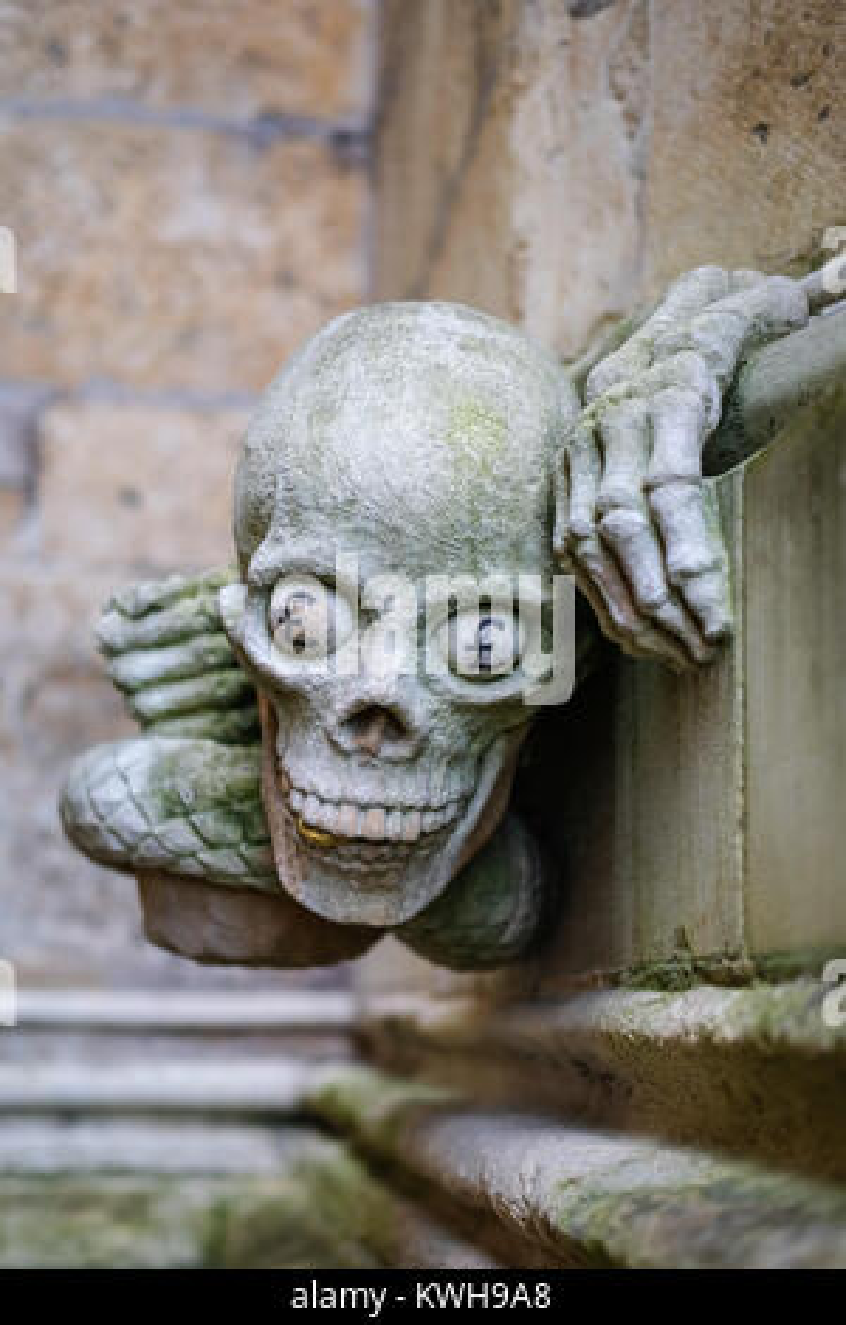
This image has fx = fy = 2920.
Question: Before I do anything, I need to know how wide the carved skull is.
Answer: Roughly 0.15 m.

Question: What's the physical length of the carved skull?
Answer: Roughly 0.30 m.

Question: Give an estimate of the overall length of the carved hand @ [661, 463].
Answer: Roughly 0.18 m.

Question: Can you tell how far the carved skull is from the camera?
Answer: Roughly 1.40 m.

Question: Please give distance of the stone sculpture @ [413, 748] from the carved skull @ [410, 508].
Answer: Roughly 0.12 m.

